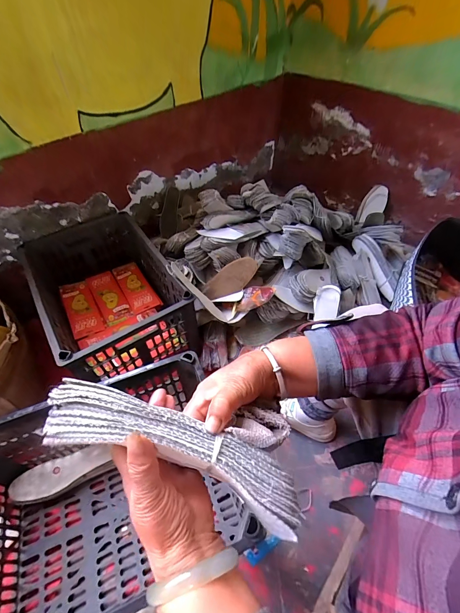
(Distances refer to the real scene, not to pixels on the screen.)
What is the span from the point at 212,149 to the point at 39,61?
0.687m

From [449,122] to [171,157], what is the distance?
94.5cm

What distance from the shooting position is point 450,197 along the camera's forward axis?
3.458 ft

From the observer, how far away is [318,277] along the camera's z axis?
0.843 metres

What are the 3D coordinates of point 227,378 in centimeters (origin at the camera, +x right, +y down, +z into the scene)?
(-0.3, 7.4, 29.8)

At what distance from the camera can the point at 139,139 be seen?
0.989m

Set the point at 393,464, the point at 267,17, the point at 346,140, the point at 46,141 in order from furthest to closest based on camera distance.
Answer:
the point at 267,17, the point at 346,140, the point at 46,141, the point at 393,464

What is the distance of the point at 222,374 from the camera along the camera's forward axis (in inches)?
12.09

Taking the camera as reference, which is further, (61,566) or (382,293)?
(382,293)

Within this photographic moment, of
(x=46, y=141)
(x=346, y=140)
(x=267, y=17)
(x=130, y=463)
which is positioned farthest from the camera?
(x=267, y=17)

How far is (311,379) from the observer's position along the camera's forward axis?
1.065ft

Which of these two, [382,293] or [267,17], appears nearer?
[382,293]

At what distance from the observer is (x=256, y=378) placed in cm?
29.8

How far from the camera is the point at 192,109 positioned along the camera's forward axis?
3.555ft

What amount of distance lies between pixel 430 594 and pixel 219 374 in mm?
213

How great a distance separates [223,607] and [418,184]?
135.4 centimetres

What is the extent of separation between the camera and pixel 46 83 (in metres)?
0.738

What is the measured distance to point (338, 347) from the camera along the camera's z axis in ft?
1.069

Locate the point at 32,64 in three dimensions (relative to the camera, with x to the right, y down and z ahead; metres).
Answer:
(-0.480, -0.589, 0.705)

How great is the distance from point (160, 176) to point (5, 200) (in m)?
0.530

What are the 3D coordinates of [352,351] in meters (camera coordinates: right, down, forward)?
(0.135, 0.050, 0.321)

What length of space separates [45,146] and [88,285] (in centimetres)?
43.9

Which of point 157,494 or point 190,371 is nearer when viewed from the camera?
point 157,494
